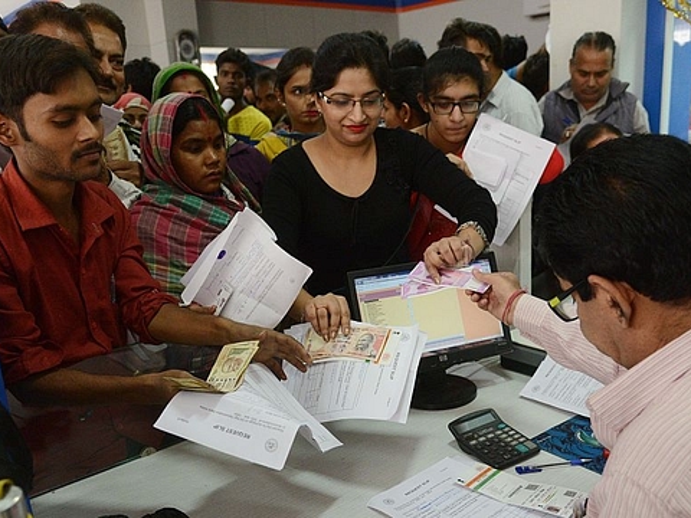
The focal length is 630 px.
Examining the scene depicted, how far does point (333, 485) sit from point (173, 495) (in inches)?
11.6

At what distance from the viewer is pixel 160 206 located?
5.92 feet

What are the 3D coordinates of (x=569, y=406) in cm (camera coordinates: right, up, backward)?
(50, -33, -139)

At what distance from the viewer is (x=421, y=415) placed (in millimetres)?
1433

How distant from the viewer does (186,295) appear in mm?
1469

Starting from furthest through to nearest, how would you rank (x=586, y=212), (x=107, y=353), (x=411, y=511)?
1. (x=107, y=353)
2. (x=411, y=511)
3. (x=586, y=212)

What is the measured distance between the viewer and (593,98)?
11.0 feet

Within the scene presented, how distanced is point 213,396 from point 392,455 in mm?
388

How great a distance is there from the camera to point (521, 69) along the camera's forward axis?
171 inches

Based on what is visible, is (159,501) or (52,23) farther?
(52,23)

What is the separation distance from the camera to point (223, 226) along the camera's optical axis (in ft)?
6.07

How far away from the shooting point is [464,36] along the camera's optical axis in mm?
3075

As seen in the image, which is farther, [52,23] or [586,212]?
[52,23]

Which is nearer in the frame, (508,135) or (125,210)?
(125,210)

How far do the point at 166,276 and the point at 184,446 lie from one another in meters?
0.57

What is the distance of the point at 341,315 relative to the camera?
139 centimetres

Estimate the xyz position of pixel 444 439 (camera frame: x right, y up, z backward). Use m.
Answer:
(0.21, -0.38, -1.32)

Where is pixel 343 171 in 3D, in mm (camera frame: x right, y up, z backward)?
(-5, 240, -1750)

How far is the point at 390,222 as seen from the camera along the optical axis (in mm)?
1762

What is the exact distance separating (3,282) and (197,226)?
2.10ft

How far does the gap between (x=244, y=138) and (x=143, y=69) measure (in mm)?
813

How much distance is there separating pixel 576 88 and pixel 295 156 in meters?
2.24

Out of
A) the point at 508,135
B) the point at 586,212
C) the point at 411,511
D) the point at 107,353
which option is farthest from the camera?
the point at 508,135
